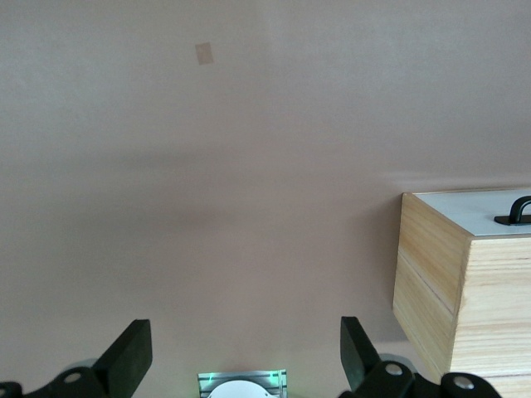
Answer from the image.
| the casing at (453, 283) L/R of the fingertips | Right |
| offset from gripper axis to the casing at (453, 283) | Right by 9.9 in, then down by 2.6 in |
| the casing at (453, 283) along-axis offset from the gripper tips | 9.8 in |
